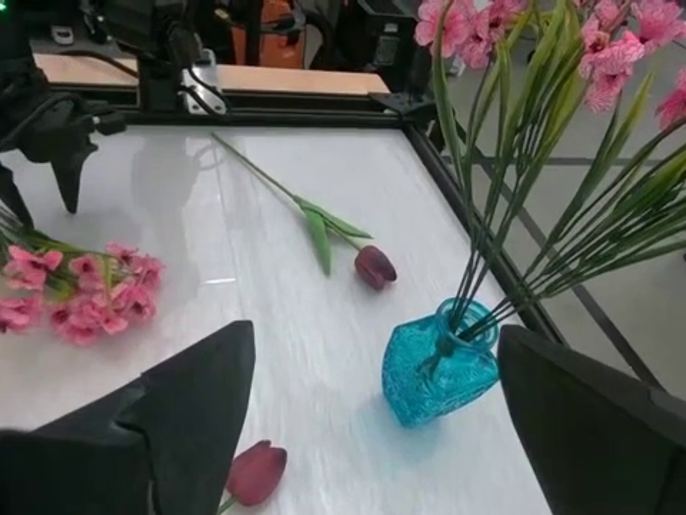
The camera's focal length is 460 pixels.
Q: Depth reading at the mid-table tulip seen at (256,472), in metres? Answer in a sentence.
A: Along the camera's viewing axis, the mid-table tulip seen at (256,472) is 0.319 m out.
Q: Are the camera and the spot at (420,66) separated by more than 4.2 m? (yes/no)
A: No
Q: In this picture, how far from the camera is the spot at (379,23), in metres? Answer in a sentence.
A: The distance between the lens and the spot at (379,23) is 2.106 m.
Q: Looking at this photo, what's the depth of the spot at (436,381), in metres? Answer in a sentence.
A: Relative to the camera, the spot at (436,381) sits at a depth of 0.346 m.
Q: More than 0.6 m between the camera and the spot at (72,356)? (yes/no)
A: No
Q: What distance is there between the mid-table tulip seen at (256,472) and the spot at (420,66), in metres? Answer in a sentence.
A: Measured in 3D, the distance from the mid-table tulip seen at (256,472) to the spot at (420,66) is 2.294 m.
